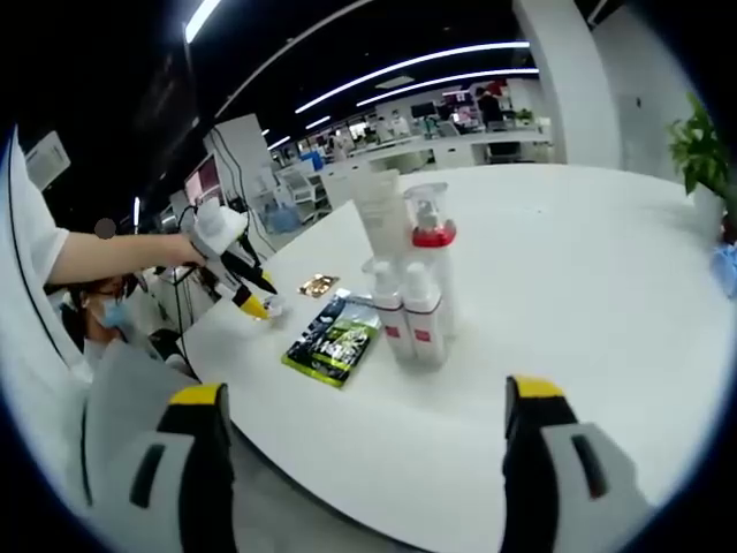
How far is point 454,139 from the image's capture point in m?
2.370

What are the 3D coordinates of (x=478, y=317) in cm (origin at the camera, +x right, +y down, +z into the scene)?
(13.6, 5.1, 26.8)

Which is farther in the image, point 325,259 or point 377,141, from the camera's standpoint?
point 377,141

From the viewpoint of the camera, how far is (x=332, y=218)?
836 millimetres

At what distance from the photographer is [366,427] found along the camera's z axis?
0.196 metres

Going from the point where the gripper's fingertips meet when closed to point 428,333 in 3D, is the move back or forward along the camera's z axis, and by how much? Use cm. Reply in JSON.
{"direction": "forward", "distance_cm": 7.6}

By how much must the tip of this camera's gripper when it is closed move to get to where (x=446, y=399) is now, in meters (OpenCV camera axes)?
(0.064, 0.061, 0.070)

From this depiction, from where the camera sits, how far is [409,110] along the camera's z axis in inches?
166.97

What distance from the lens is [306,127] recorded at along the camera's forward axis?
4.626 meters

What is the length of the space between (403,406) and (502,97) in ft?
18.339

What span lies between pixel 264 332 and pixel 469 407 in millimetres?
335

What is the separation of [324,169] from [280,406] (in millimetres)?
3403

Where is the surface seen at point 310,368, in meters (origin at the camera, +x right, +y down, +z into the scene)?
(-0.070, 0.116, 0.282)

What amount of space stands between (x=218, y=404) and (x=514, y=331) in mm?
275

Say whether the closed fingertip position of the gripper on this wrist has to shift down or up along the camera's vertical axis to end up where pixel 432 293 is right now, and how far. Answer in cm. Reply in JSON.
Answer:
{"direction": "up", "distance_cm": 4.1}

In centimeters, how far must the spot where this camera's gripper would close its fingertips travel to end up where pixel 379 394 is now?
11.9

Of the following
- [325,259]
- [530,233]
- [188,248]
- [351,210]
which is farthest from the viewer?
[351,210]

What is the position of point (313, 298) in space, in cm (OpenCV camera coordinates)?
(-9.4, 4.2, 42.3)

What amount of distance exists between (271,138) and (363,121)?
2.132 meters

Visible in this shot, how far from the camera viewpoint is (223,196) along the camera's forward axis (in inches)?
22.69

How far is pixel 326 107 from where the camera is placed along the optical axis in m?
4.408

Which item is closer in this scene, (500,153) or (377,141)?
(500,153)

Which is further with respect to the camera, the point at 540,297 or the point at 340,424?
the point at 540,297

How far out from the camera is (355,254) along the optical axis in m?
0.522

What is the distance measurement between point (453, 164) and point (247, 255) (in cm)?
223.7

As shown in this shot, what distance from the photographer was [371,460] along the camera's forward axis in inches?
6.54

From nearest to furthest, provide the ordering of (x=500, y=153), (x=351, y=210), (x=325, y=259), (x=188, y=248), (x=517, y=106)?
(x=188, y=248) < (x=325, y=259) < (x=351, y=210) < (x=500, y=153) < (x=517, y=106)
